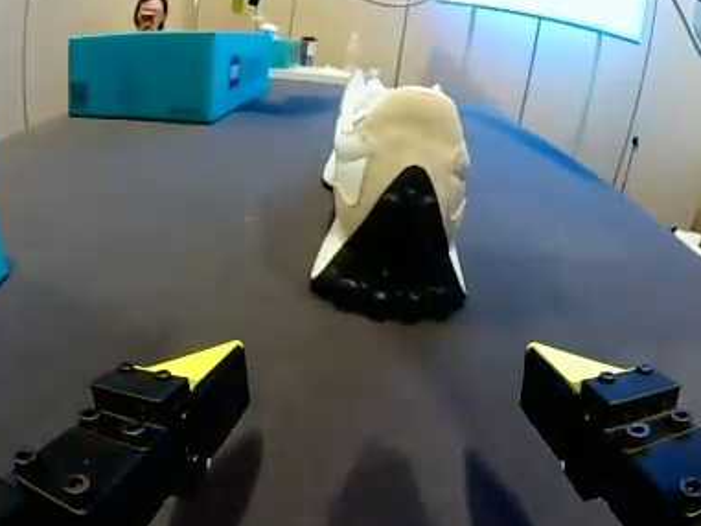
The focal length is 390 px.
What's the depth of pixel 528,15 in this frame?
55.5 inches
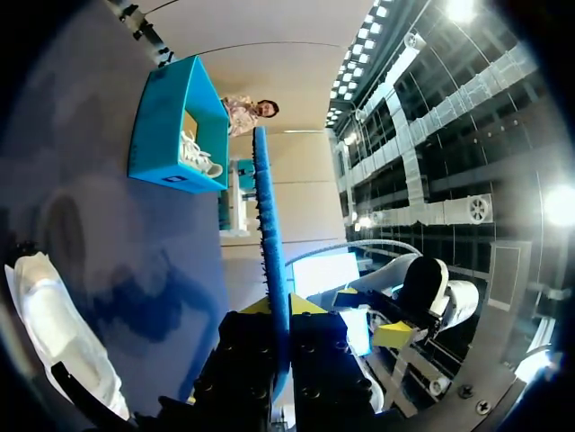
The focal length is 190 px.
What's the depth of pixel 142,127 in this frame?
11.4 inches
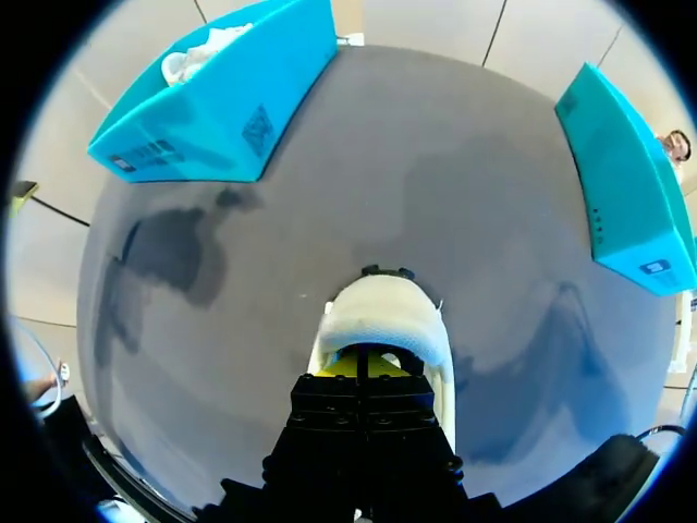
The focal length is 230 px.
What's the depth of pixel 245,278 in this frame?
7.6 inches
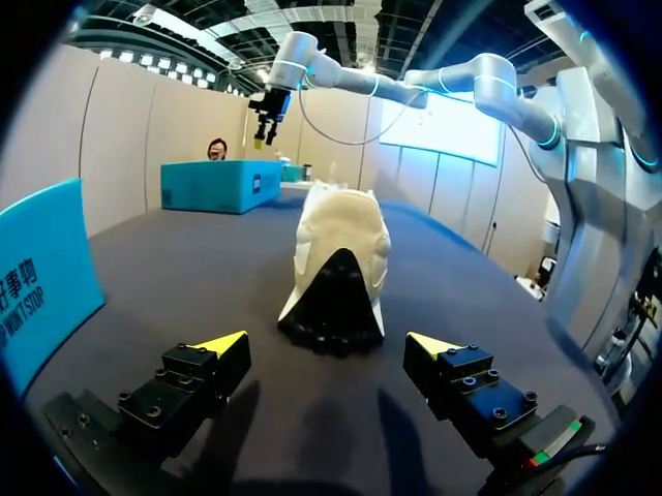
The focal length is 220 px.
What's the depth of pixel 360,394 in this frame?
5.1 inches
